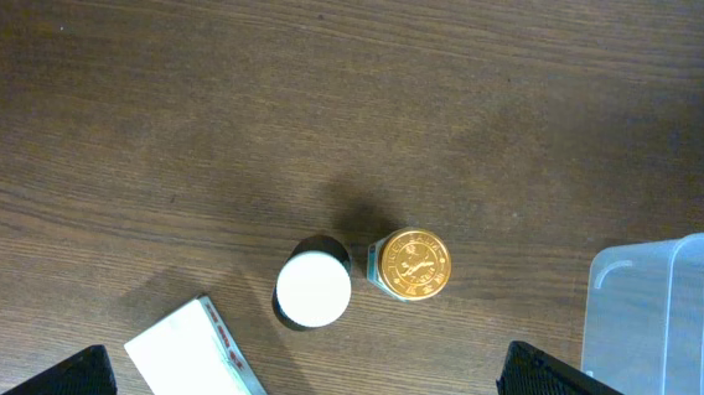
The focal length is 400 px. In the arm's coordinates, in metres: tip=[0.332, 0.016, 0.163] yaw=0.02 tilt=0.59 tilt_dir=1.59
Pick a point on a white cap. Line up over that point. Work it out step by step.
White cap: pixel (314, 280)
Spot straight below the gripper: (308, 329)
Offset right in the picture ≈ 0.002 m
Offset up in the picture ≈ 0.020 m
Picture right, in the arm's axes = (cos(yaw), sin(yaw)) = (cos(0.02), sin(0.02)) = (1.000, 0.020)
Picture up, in the arm's axes = (-sin(yaw), cos(yaw)) = (-0.020, 1.000)
Move = offset right * picture right + offset up * picture up = 0.002 * (1.000, 0.020) + 0.020 * (-0.020, 1.000) = (0.002, 0.020) m
New position = tip + move = (0.332, 0.016) + (0.002, 0.020) = (0.334, 0.036) m
Length of the move = sqrt(0.002^2 + 0.020^2) = 0.02010 m
Lined up before moving (within 0.02 m)? 0.02010 >= 0.02, so no
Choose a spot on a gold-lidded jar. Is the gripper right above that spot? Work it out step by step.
Gold-lidded jar: pixel (410, 265)
Spot straight below the gripper: (308, 329)
Offset right in the picture ≈ 0.056 m
Offset up in the picture ≈ 0.028 m
Picture right, in the arm's axes = (cos(yaw), sin(yaw)) = (cos(0.02), sin(0.02)) = (1.000, 0.020)
Picture up, in the arm's axes = (-sin(yaw), cos(yaw)) = (-0.020, 1.000)
Move = offset right * picture right + offset up * picture up = 0.056 * (1.000, 0.020) + 0.028 * (-0.020, 1.000) = (0.055, 0.029) m
New position = tip + move = (0.332, 0.016) + (0.055, 0.029) = (0.387, 0.045) m
Length of the move = sqrt(0.055^2 + 0.029^2) = 0.062 m
Lined up (within 0.02 m)? 0.062 >= 0.02, so no
